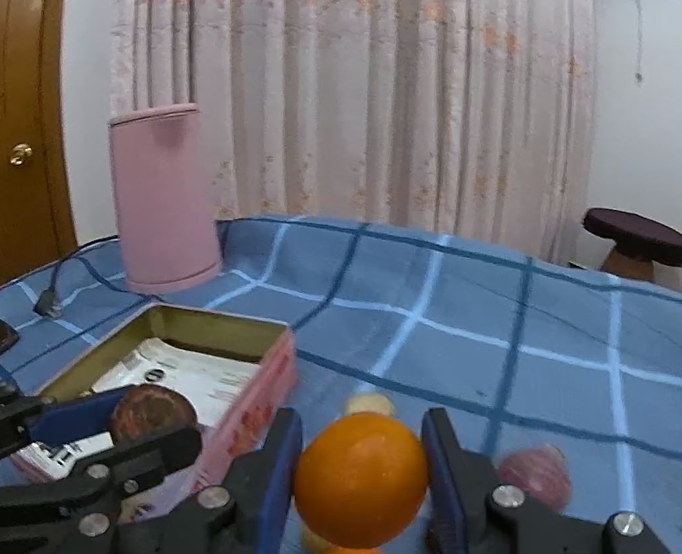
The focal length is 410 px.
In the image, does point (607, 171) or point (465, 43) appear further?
point (607, 171)

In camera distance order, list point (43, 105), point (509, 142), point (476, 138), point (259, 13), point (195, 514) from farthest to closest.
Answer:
point (509, 142) → point (476, 138) → point (259, 13) → point (43, 105) → point (195, 514)

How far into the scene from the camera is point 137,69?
2.810 ft

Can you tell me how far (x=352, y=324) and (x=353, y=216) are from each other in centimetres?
103.6

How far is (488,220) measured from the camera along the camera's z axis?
70.90 inches

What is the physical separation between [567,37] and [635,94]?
562 mm

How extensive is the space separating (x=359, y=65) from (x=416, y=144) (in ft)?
1.21

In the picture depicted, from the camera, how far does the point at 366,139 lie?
1316 mm

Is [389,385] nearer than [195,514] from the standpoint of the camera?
No

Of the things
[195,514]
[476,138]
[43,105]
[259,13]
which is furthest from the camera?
[476,138]

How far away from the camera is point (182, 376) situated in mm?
320

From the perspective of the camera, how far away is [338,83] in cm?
122.7

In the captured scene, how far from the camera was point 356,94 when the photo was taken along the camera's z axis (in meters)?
1.25

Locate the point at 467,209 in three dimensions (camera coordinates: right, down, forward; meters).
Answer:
(0.542, -0.300, 1.701)

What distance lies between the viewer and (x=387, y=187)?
4.788 ft

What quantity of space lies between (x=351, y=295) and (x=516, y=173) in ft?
5.72

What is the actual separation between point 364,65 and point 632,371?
1.21 meters

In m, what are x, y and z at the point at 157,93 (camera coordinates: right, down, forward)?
(-0.478, -0.486, 0.911)

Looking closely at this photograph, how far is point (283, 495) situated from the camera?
0.09 m

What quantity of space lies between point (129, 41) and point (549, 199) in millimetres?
2087

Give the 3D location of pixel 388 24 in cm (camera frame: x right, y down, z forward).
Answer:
(15.1, -88.0, 121.2)

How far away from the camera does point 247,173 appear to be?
3.865ft

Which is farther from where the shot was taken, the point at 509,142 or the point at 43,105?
the point at 509,142
